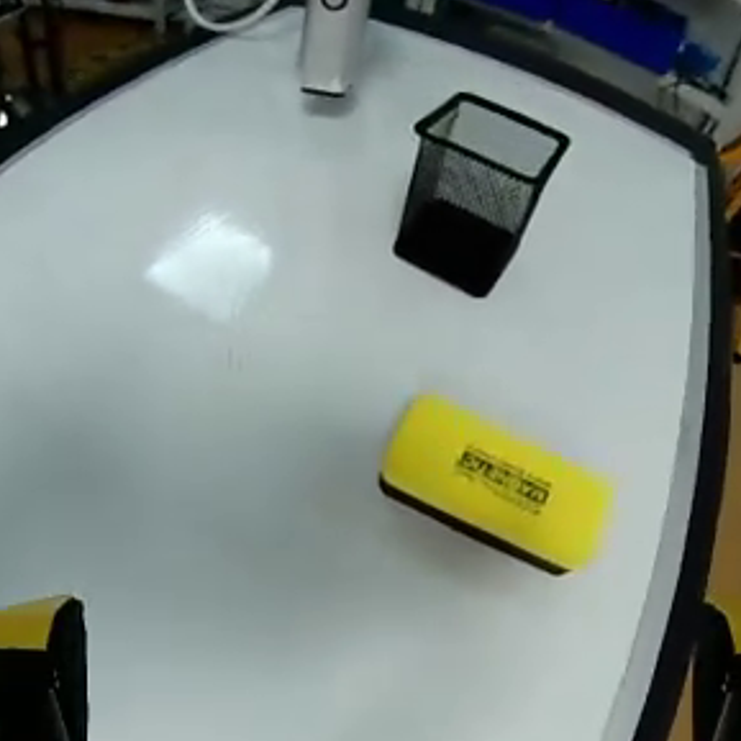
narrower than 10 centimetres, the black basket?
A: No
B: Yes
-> B
